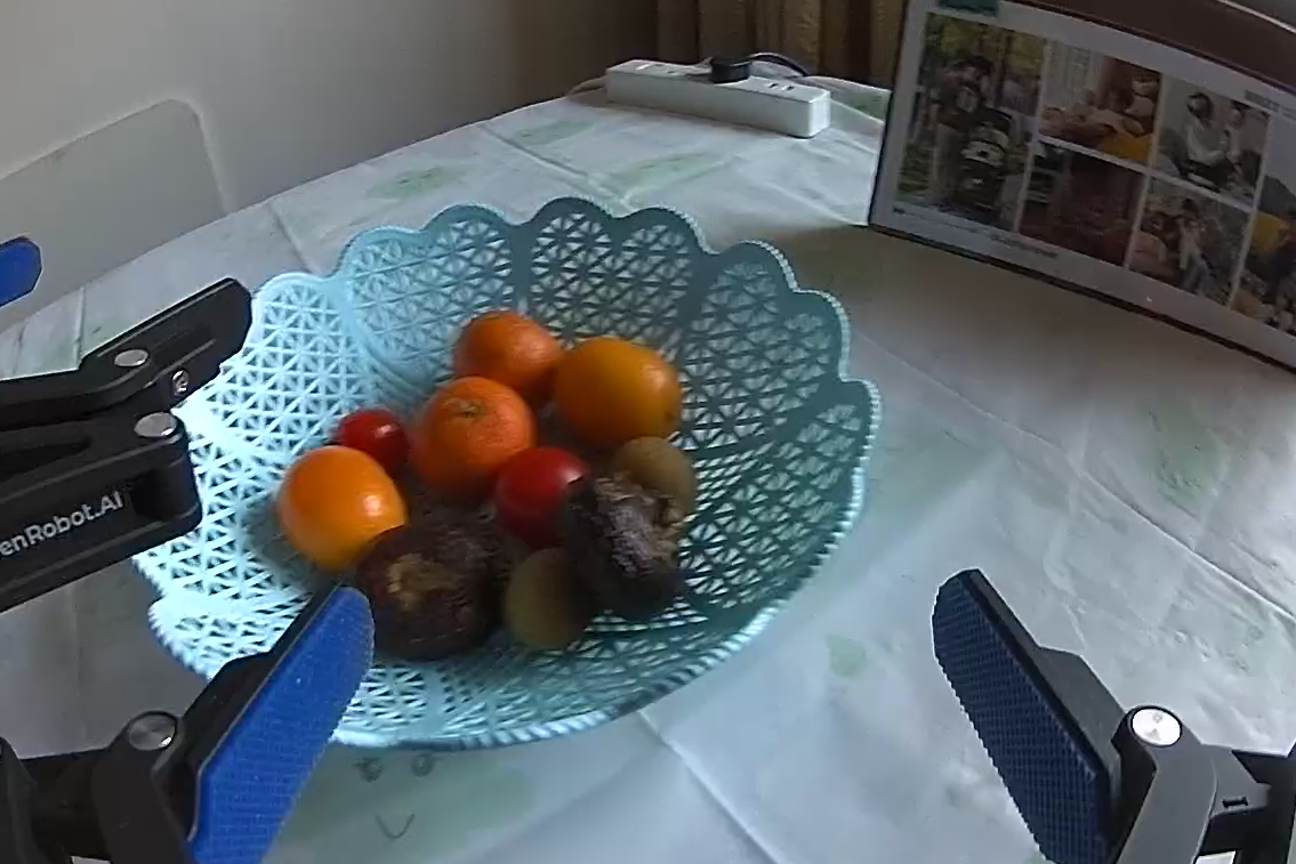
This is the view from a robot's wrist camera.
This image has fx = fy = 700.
1. Suppose the dark fruit located at 617,526 and the big orange fruit located at 338,501 swapped spots. In the image, which side of the big orange fruit located at 338,501 would the dark fruit located at 617,526 then be on: right or left?
left
2. Ignoring the half of the frame that the big orange fruit located at 338,501 is missing from, which half remains to look at, right or left?
left
